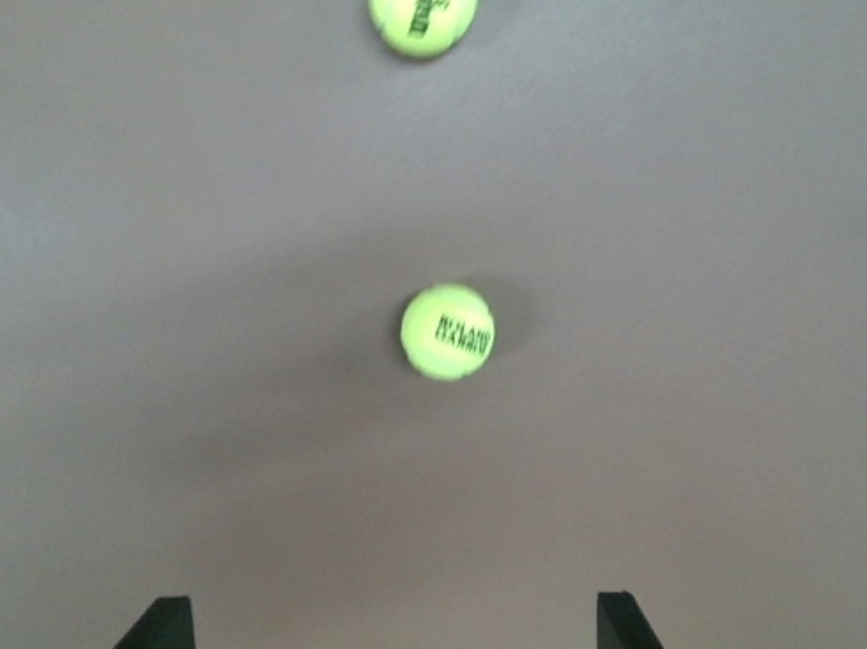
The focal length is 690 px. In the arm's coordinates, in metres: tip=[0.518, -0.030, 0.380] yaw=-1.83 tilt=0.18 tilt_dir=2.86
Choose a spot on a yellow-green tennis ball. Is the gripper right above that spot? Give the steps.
Yellow-green tennis ball: pixel (446, 322)
Spot straight below the gripper: (423, 296)
Error right in the picture ≈ 0.016 m
Error up in the picture ≈ -0.015 m
Picture right, in the arm's axes = (cos(yaw), sin(yaw)) = (cos(-1.83), sin(-1.83)) = (-0.256, -0.967)
Picture up, in the arm's axes = (-sin(yaw), cos(yaw)) = (0.967, -0.256)
Move = error right × picture right + error up × picture up = 0.016 × (-0.256, -0.967) + (-0.015) × (0.967, -0.256) = (-0.019, -0.012) m
Goal = tip + move = (0.518, -0.030) + (-0.019, -0.012) = (0.499, -0.042) m
Distance to move = √((-0.019)² + (-0.012)²) = 0.022 m
Lined up (within 0.02 m)? 0.022 ≥ 0.02, so no
